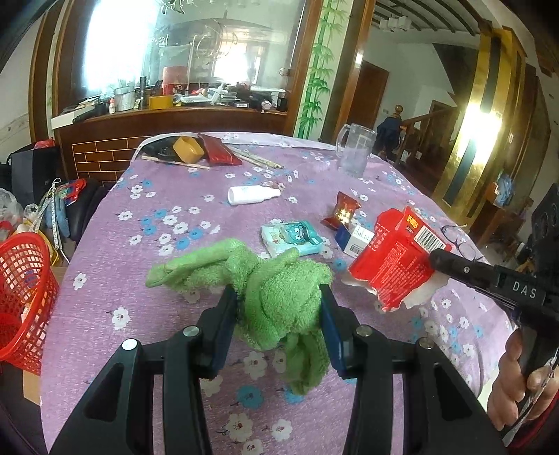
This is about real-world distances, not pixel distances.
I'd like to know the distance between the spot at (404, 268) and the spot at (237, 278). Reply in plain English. The actual distance between the spot at (404, 268) and the spot at (237, 278) is close to 15.0 cm.
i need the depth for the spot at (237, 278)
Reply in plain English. From where the picture was taken, the spot at (237, 278) is about 11.1 cm away.
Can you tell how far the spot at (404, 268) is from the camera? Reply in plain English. Along the camera's viewing axis, the spot at (404, 268) is 17.1 cm out.
